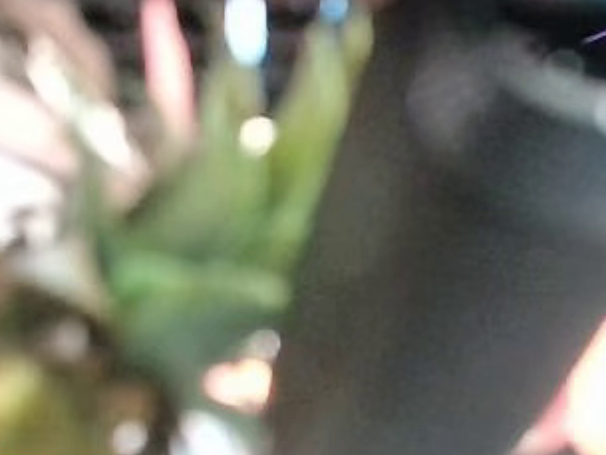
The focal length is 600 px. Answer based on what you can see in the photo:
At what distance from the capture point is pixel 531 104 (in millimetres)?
44

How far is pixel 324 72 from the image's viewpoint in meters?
0.114

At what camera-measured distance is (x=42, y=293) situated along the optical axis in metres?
0.103

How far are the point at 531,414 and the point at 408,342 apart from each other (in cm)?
1.4

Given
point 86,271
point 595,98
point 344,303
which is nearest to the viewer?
point 595,98

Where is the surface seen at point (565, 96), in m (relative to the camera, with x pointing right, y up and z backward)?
(0.018, 0.009, -0.043)

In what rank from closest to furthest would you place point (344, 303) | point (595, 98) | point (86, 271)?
point (595, 98), point (344, 303), point (86, 271)

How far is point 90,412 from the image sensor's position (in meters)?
0.102

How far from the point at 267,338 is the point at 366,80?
1.87 inches

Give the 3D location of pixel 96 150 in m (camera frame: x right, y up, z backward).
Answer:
(-0.038, 0.014, -0.108)

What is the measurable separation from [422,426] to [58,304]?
6.5cm

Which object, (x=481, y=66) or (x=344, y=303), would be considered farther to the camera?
(x=344, y=303)

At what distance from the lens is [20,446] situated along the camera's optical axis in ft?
0.308

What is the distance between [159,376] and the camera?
96 mm

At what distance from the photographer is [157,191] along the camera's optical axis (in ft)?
0.351

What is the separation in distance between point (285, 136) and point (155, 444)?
0.061m

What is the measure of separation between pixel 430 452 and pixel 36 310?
0.068m

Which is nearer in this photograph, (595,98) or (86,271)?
(595,98)

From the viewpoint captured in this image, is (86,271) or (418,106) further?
(86,271)

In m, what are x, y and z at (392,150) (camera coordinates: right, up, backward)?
(0.008, 0.007, -0.053)

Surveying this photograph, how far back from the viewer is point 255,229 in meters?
0.106

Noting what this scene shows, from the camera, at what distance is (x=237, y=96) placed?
0.109 meters
